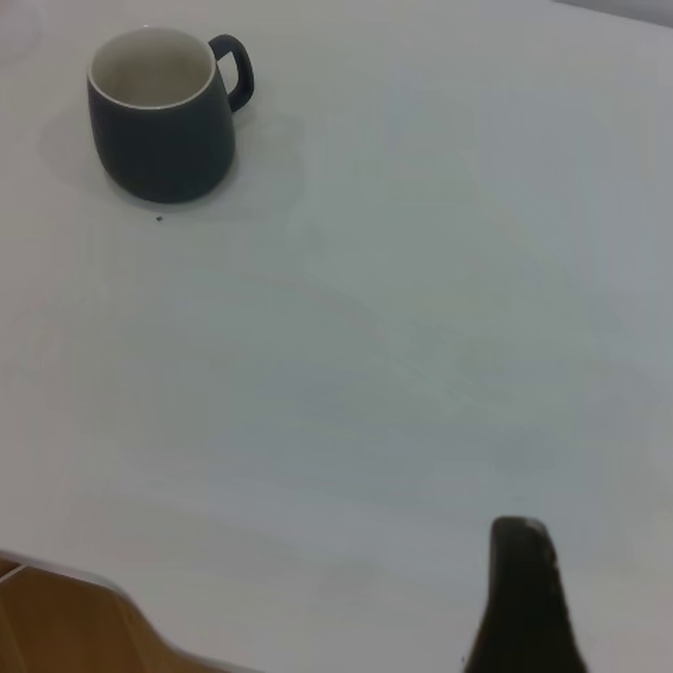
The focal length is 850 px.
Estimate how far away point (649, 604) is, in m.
0.469
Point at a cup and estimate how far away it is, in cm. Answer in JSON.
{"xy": [161, 108], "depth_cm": 53.0}
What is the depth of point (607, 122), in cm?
66.2
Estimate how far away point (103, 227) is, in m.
0.585
